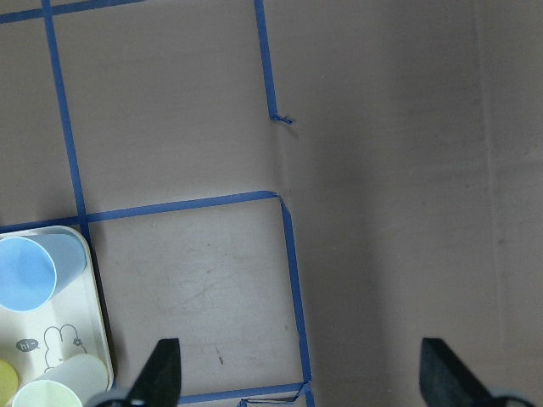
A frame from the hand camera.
What's the distance from the claw tips to the white cup at (69, 385)?
354 millimetres
